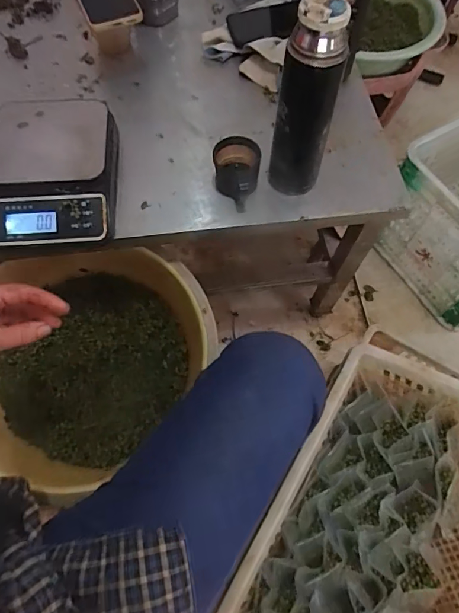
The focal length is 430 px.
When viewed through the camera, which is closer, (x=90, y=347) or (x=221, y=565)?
(x=221, y=565)

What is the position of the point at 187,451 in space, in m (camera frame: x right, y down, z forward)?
(-0.040, 0.137, 0.411)

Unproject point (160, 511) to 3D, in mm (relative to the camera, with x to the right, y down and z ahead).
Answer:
(-62, 184, 393)

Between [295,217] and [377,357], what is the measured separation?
259 millimetres

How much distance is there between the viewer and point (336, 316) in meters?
1.03

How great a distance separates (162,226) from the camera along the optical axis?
0.56 meters

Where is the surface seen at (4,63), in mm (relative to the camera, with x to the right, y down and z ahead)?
(-384, -416, 718)

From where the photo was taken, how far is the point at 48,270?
69.6 centimetres

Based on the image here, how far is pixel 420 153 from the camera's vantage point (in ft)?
2.89

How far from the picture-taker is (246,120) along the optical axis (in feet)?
2.12

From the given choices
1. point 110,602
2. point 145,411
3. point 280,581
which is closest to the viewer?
point 110,602

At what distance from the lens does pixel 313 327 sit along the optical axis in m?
1.01

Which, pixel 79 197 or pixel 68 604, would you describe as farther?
pixel 79 197

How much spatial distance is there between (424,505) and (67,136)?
70.4cm

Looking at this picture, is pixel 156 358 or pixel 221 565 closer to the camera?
pixel 221 565

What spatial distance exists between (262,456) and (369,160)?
464 mm

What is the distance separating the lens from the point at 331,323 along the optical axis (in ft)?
3.33

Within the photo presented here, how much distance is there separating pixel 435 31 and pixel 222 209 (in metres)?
0.83

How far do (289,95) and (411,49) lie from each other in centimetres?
68.7

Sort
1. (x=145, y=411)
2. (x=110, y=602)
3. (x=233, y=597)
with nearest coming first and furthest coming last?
(x=110, y=602) → (x=233, y=597) → (x=145, y=411)

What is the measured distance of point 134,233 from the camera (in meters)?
0.56

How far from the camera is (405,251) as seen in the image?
1.03 m

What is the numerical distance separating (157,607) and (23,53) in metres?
0.83
